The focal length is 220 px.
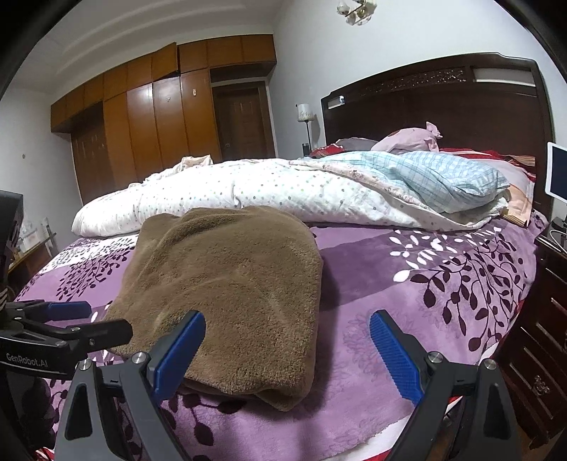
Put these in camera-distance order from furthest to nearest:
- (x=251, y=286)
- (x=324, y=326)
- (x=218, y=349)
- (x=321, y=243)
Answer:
(x=321, y=243), (x=324, y=326), (x=251, y=286), (x=218, y=349)

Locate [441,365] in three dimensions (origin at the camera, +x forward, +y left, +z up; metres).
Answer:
(0.061, -0.060, -0.045)

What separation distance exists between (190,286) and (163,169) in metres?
2.77

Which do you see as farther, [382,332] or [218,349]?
[218,349]

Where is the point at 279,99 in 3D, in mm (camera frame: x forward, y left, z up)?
(2529, 104, 2126)

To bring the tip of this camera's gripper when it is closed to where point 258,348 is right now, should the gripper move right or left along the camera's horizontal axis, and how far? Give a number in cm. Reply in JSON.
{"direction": "left", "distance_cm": 2.3}

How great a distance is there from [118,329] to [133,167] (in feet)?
9.67

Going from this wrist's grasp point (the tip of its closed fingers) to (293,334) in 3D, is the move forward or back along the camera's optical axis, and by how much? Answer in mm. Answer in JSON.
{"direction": "forward", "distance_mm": 42}

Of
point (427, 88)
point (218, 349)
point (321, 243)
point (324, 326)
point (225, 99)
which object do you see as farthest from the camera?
point (225, 99)

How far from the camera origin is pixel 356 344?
21.8 centimetres

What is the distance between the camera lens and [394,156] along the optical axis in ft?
1.38

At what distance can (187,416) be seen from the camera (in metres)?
0.16

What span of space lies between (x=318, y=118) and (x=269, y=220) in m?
1.98

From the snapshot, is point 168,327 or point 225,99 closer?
point 168,327

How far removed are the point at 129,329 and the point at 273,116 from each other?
140.59 inches

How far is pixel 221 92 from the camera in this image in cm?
268.4

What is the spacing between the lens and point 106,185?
2.07 m

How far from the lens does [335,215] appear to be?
0.46m

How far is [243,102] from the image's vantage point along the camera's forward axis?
114.98 inches

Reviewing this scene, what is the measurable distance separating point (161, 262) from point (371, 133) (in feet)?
4.73

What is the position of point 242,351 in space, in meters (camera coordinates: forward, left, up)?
(0.153, 0.034, -0.077)

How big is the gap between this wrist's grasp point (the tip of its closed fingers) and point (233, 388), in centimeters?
7.9

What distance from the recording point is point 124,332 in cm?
11.4

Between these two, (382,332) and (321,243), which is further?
(321,243)

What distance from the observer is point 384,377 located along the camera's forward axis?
181mm

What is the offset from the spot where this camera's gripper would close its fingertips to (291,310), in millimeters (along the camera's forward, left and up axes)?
(62, -2, -17)

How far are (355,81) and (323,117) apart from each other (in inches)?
22.09
